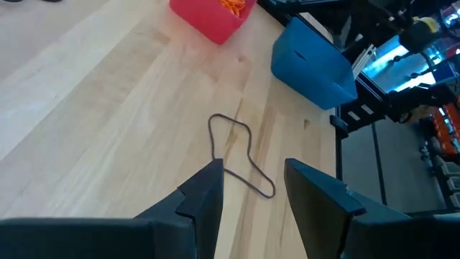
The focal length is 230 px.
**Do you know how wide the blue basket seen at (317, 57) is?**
197 millimetres

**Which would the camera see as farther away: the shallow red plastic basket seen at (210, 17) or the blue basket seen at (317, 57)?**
The blue basket

